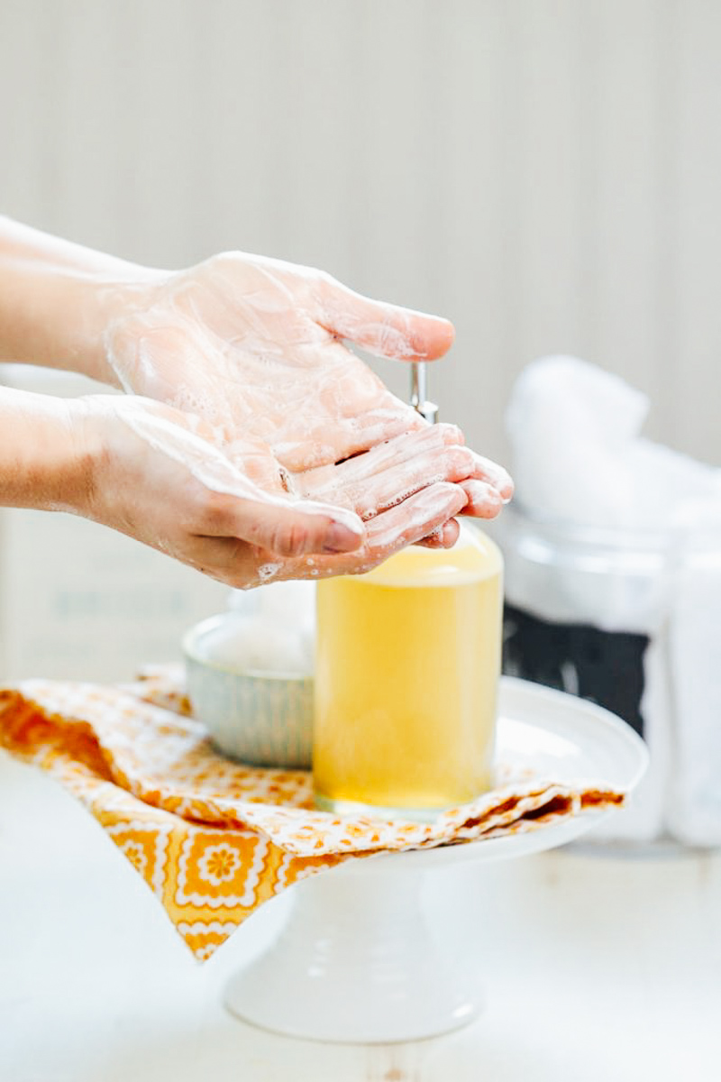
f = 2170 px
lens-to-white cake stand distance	34.8in
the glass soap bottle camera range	33.2in
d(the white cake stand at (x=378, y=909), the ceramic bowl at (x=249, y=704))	3.9in
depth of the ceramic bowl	35.1in
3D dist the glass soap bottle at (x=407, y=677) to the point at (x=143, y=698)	6.7in
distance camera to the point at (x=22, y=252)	36.4in
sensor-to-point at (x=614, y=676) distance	41.0in
